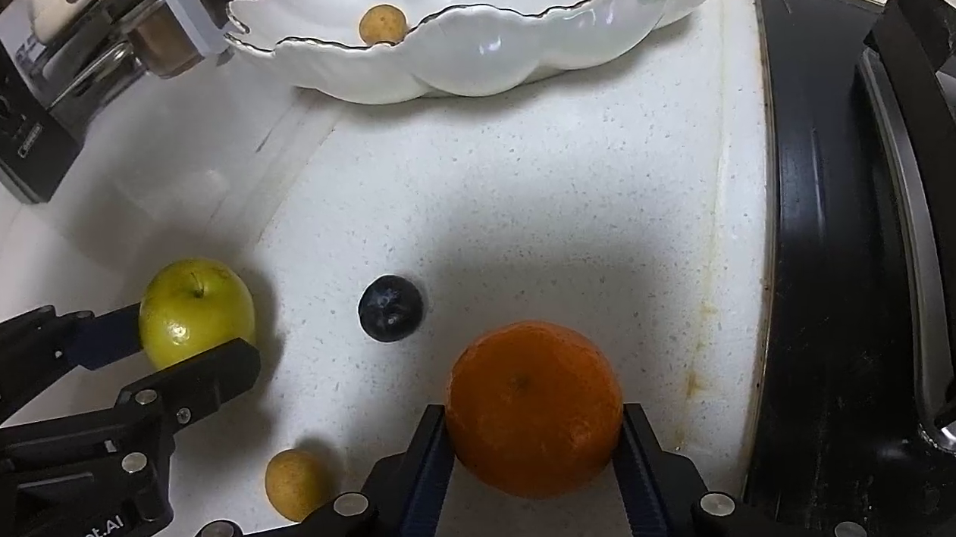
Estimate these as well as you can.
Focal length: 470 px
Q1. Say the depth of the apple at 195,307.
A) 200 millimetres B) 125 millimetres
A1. B

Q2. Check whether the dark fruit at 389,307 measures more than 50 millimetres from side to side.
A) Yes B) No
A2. B

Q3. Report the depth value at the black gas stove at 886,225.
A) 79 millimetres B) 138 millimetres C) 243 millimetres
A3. B

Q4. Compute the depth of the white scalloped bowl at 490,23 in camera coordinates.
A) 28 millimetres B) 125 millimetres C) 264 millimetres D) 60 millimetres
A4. B

